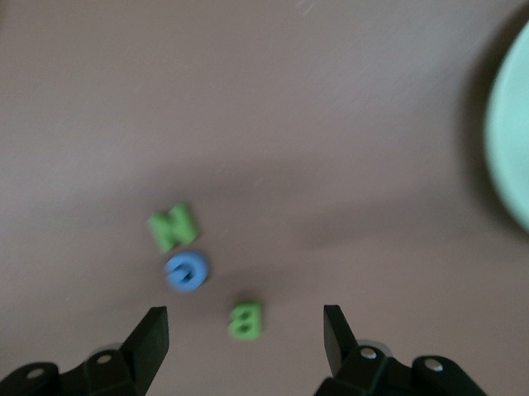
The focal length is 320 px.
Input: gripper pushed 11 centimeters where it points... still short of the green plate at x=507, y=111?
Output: No.
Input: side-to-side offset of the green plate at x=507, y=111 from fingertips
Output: 17.4 centimeters right.
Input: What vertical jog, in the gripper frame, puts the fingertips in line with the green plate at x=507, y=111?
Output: 11.2 centimeters up.
